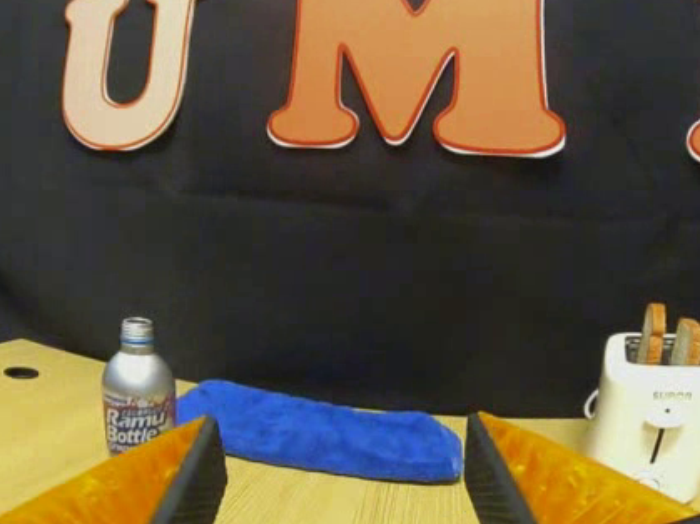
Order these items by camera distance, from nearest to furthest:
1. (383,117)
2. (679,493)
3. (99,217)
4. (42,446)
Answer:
(679,493) < (42,446) < (383,117) < (99,217)

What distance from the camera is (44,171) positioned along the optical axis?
0.771 meters

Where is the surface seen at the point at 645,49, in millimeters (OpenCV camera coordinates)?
(331, -253, 481)

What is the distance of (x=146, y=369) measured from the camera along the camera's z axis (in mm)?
386

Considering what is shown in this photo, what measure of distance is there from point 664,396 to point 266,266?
48.3cm

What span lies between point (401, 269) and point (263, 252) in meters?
0.177

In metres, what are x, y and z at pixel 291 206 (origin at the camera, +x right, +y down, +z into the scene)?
(-0.071, -0.077, 0.648)

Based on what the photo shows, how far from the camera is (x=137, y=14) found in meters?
0.704

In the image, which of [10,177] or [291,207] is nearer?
[291,207]

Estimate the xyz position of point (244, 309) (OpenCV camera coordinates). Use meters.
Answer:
(-0.136, 0.072, 0.686)

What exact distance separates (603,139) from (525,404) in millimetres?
364

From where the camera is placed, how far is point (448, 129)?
0.575m

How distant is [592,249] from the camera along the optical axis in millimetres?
549

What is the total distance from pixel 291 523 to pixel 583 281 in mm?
411

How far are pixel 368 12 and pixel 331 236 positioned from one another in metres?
0.317

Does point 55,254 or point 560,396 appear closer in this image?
point 560,396

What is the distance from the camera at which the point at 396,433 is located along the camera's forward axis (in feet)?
1.876

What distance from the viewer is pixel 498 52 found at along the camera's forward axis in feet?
1.782

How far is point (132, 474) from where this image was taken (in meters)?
0.112

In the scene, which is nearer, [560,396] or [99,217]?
[560,396]

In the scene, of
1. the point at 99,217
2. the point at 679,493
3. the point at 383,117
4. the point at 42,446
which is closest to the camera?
the point at 679,493

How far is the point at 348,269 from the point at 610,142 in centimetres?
34.5

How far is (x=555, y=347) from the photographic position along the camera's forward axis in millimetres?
586
